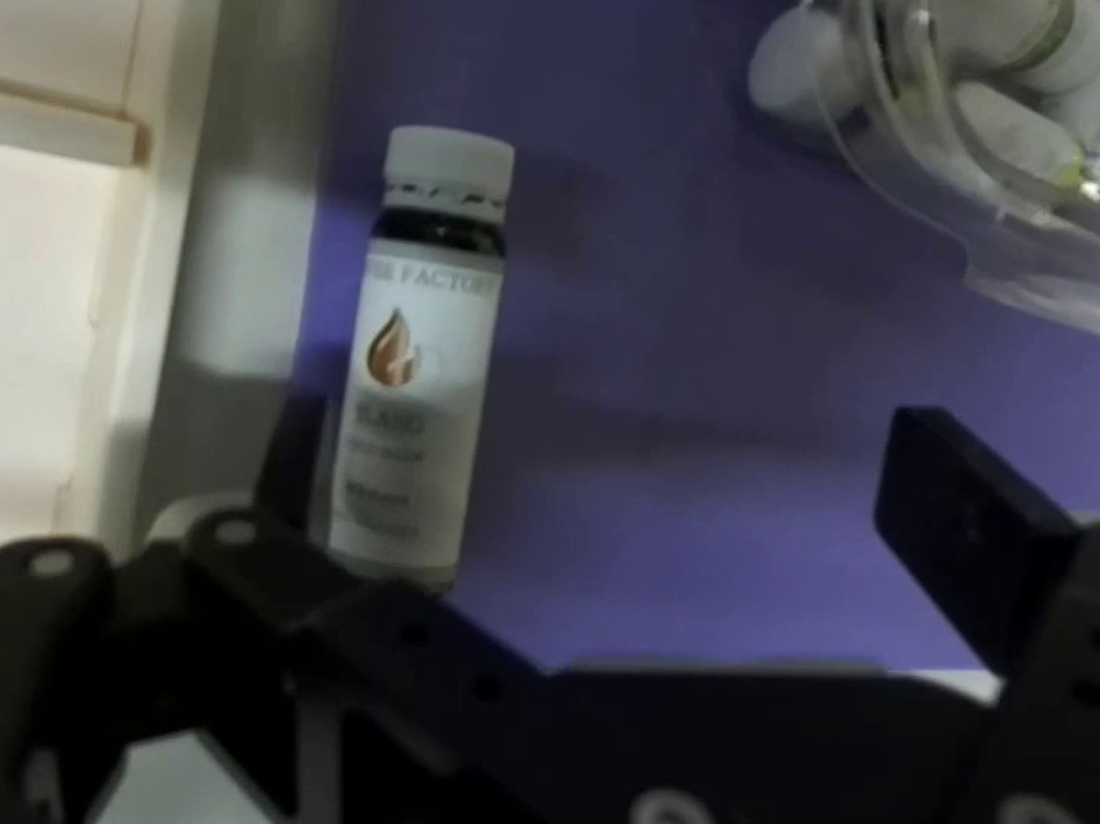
Operator: Rotate the picture 90 degrees anticlockwise: which edge, bottom or top, is the cap at (804, 86) now closer to?
Robot: top
Operator: If the camera had to face the cap at (804, 86) squarely, which way would it rotate, left or right?
Robot: right
